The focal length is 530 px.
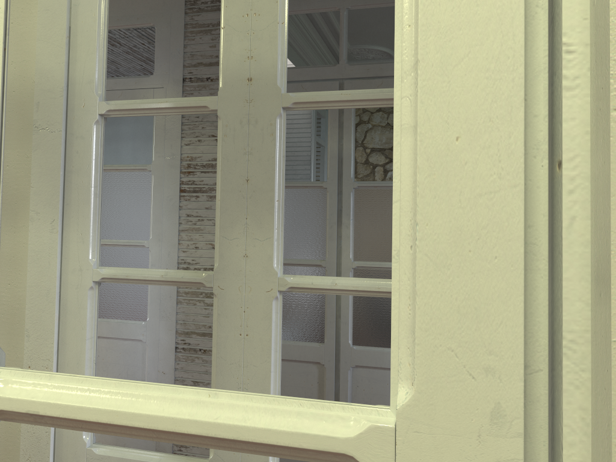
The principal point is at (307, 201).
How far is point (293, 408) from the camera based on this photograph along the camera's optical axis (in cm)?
37

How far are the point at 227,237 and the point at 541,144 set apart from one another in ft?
3.33

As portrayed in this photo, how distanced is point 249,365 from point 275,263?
0.82 ft

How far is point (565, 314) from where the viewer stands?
32cm

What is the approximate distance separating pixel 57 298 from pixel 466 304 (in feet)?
4.33

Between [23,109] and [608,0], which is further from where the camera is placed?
[23,109]

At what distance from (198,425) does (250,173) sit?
0.94m

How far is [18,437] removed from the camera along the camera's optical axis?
142 cm

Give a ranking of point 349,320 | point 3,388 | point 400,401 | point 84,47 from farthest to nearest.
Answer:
point 349,320 → point 84,47 → point 3,388 → point 400,401

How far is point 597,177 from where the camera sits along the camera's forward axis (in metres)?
0.31

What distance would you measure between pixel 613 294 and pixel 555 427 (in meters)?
0.11

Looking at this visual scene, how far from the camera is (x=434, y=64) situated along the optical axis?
1.13 ft

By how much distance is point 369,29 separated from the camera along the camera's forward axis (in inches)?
110

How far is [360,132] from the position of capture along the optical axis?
109 inches

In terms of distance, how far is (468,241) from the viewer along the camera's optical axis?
0.33 meters

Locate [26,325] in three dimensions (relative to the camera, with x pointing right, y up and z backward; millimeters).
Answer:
(-748, -330, -1414)

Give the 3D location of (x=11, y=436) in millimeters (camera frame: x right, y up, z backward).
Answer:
(-792, -627, -1420)

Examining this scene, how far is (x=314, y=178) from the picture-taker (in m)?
2.82

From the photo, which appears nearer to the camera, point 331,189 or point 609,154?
point 609,154

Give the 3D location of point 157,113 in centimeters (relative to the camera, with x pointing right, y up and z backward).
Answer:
(-39, 22, -137)

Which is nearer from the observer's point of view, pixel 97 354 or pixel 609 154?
pixel 609 154

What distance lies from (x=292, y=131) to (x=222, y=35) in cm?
154

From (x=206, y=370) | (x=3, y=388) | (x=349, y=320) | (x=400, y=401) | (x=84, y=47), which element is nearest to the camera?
(x=400, y=401)
